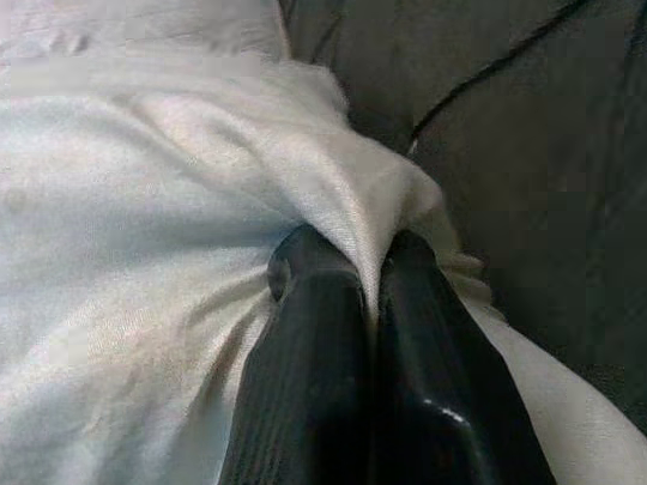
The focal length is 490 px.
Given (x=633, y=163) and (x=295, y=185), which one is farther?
(x=633, y=163)

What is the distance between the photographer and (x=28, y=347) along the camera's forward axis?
3.68 inches

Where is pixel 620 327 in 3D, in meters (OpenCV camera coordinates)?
(0.095, 0.027, 0.160)

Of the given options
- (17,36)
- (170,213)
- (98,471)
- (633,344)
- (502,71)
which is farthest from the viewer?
(17,36)

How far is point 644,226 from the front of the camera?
152 millimetres

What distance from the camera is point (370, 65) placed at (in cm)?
36.9

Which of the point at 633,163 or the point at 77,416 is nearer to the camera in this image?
the point at 77,416

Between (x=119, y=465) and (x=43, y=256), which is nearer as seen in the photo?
(x=119, y=465)

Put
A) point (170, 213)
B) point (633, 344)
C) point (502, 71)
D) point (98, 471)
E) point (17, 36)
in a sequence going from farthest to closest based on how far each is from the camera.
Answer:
point (17, 36), point (502, 71), point (633, 344), point (170, 213), point (98, 471)

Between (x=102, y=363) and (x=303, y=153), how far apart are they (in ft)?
0.165

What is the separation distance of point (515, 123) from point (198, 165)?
0.515 ft

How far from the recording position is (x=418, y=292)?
0.069m

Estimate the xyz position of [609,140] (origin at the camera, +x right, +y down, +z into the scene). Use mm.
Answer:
(96, -34, 164)

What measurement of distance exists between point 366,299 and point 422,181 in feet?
0.149

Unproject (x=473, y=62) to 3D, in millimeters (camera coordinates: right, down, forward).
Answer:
(74, -89, 239)

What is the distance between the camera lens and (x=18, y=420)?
0.264 ft

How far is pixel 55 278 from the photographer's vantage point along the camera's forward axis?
0.099 meters

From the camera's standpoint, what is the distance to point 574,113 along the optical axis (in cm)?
17.8

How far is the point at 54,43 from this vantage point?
0.756m

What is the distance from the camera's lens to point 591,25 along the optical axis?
0.563ft

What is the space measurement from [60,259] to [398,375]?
75mm

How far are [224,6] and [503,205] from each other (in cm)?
96.1
